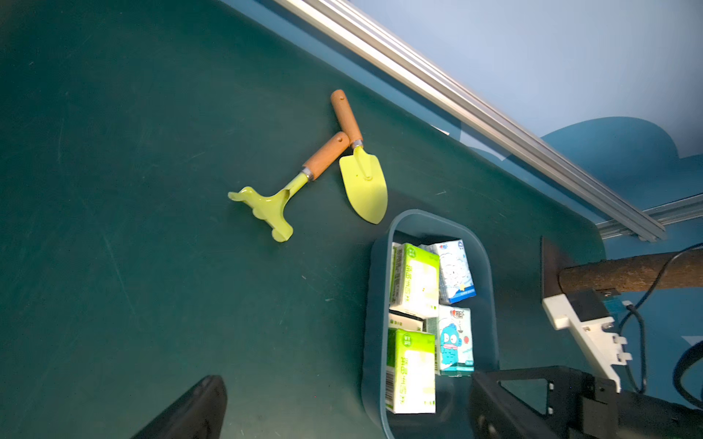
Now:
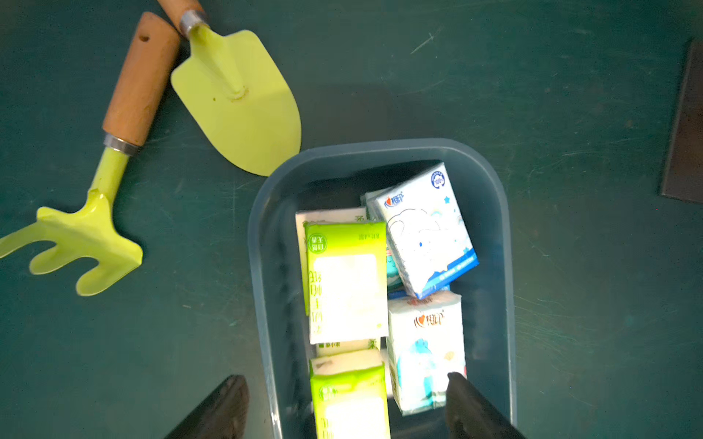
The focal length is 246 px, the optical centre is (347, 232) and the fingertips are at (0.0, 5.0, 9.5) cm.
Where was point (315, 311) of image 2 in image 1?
[406, 287]
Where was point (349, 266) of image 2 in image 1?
[423, 270]
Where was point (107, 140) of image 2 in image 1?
[304, 170]
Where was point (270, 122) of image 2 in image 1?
[377, 197]
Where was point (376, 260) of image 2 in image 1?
[436, 271]
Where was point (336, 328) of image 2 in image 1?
[415, 301]
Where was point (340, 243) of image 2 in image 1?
[421, 256]
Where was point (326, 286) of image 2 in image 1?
[413, 275]
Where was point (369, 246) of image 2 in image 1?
[433, 263]
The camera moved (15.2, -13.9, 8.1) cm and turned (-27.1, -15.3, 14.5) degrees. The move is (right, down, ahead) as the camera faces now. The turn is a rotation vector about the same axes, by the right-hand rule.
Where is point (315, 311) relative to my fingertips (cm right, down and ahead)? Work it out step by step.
Same point in image 1: (406, 287)
Lens distortion: small
Corrected for the turn = (406, 287) rotated by (27.1, 15.3, -14.5) degrees = (483, 140)
Disparity in y = 140 - 311 = -171 px
Pixels from centre = 140 - 232 = -92 px
Depth = (focal length * move down - pixels from centre * move ahead) / disparity = (246 * (-13.9) - (-92) * 8.1) / (-171) = (-3419.4 - (-745.2)) / (-171) = -2674.2 / (-171) = 15.6 cm
Right of the camera ≈ -2.1 cm
Down from the camera ≈ 4.7 cm
From the fingertips = (right, down, depth) - fingertips = (-2.1, 4.7, 15.6) - (0.0, 5.0, 9.5) = (-2.1, -0.3, 6.1) cm
Would closing now pinch that exact spot? no
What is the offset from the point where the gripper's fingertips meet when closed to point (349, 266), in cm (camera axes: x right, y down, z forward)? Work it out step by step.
Same point in image 1: (423, 270)
Lens distortion: small
Corrected for the turn = (423, 270) rotated by (27.1, 15.3, -14.5) degrees = (504, 113)
Disparity in x = 504 - 349 = 155 px
Pixels from centre = 504 - 347 = 157 px
Depth = (focal length * move right - pixels from centre * move ahead) / disparity = (246 * 15.2 - 157 * 8.1) / 155 = (3739.2 - 1271.7) / 155 = 2467.5 / 155 = 15.9 cm
Right of the camera ≈ 0.1 cm
Down from the camera ≈ 2.0 cm
From the fingertips = (right, down, depth) - fingertips = (0.1, 2.0, 15.9) - (0.0, 5.0, 9.5) = (0.1, -3.0, 6.4) cm
Would closing now pinch that exact spot? no
